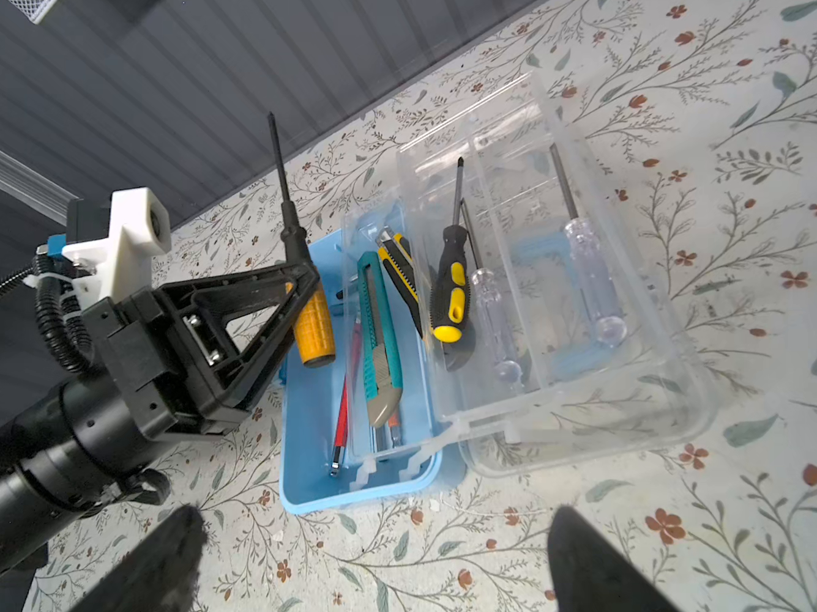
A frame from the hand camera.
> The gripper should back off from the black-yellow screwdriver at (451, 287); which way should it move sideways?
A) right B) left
B
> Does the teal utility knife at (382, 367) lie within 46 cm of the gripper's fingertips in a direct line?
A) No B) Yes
B
